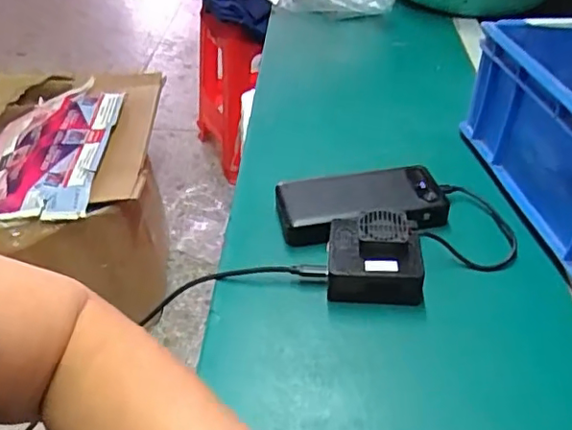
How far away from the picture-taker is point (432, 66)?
0.84 m

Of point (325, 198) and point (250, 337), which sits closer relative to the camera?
point (250, 337)

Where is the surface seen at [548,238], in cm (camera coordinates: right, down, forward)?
(23.7, 2.1, 52.5)

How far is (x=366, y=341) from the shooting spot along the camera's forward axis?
0.46 meters

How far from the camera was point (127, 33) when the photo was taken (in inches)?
103.43

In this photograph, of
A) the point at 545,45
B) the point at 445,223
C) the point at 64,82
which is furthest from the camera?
the point at 64,82

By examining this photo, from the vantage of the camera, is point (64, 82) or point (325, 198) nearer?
point (325, 198)

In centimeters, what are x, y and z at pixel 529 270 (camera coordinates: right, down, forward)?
(21.3, 4.8, 50.7)

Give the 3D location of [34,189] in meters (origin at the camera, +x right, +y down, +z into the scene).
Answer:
(-0.498, -0.050, 1.146)

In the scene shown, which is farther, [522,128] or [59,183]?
[59,183]

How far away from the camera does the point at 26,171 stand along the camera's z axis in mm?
1227

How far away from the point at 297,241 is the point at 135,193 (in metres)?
0.81

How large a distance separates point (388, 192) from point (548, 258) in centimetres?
15.4

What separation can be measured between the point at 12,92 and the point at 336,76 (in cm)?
103.4

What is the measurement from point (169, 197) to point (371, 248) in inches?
54.31

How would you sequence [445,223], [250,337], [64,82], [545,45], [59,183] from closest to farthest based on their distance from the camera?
1. [250,337]
2. [445,223]
3. [545,45]
4. [59,183]
5. [64,82]

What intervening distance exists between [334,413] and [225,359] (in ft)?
0.30

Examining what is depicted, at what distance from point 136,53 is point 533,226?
2.41 m

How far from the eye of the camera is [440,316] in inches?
18.74

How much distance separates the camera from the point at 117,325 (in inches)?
12.88

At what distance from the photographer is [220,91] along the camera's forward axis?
195.9 centimetres

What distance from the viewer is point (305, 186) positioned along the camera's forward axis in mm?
569

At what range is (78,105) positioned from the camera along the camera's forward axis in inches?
55.15
